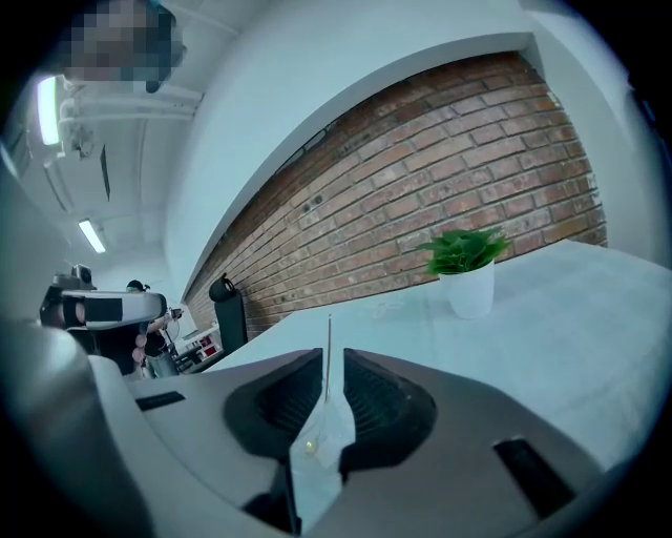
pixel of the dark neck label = Not found
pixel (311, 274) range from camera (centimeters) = 73
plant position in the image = (467, 268)
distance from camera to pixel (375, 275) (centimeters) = 58
